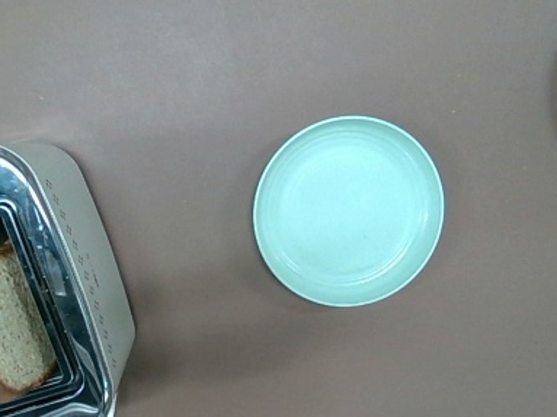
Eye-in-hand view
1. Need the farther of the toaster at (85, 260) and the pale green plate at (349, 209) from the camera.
the pale green plate
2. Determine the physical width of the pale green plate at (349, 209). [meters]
0.200 meters
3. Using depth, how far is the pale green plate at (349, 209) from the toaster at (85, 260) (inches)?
11.3 inches
